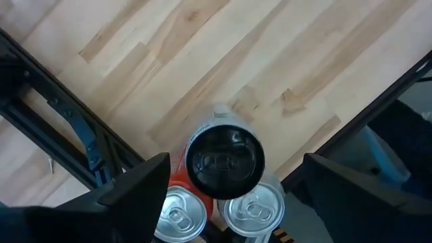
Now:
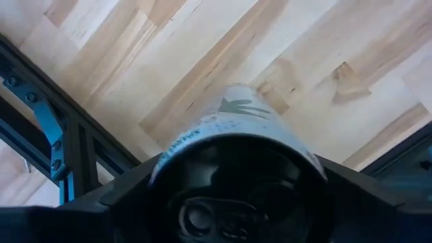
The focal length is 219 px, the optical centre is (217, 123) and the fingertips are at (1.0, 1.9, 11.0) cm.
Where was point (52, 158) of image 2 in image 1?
[88, 156]
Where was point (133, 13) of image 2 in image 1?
[146, 54]
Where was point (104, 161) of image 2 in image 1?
[121, 160]
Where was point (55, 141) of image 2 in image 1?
[90, 143]
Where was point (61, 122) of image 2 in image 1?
[92, 130]
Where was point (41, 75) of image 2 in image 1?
[74, 98]
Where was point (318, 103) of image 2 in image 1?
[273, 116]
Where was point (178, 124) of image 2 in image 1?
[176, 132]
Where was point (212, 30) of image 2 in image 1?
[201, 66]
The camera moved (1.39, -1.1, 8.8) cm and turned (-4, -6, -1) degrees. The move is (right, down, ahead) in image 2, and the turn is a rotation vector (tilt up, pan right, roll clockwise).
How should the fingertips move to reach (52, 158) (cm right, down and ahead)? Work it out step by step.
Same point in image 1: (88, 156)
Lens distortion: small
Without the rotation = (88, 156) rotated by (4, 6, 1) degrees = (118, 137)
Parallax in x = 118 - 52 = 66 px
Pixels from centre = 118 - 217 = -99 px
Depth = (focal length * move right - pixels from centre * move ahead) / parallax = (219 * 1.39 - (-99) * 8.8) / 66 = (304.41 - (-871.2)) / 66 = 1175.61 / 66 = 17.8 cm
Right of the camera ~ -13.6 cm
Down from the camera ~ 2.9 cm
Offset = (right, down, depth) - fingertips = (-13.6, 2.9, 17.8) - (1.0, 1.9, 11.0) = (-14.6, 1.0, 6.8) cm
Between the fingers? no
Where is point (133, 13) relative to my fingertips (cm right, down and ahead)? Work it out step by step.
Same point in image 1: (146, 54)
Lens distortion: small
Without the rotation = (146, 54) rotated by (4, 6, 1) degrees = (171, 38)
Parallax in x = 171 - 133 = 38 px
Pixels from centre = 171 - 217 = -46 px
Depth = (focal length * move right - pixels from centre * move ahead) / parallax = (219 * 1.39 - (-46) * 8.8) / 38 = (304.41 - (-404.8)) / 38 = 709.21 / 38 = 18.7 cm
Right of the camera = (x - centre x) * depth / focal length = (133 - 217) * 18.7 / 219 = -7.2 cm
Down from the camera = (y - centre y) * depth / focal length = (13 - 123) * 18.7 / 219 = -9.4 cm
Offset = (right, down, depth) - fingertips = (-7.2, -9.4, 18.7) - (1.0, 1.9, 11.0) = (-8.2, -11.3, 7.7) cm
Between the fingers? no
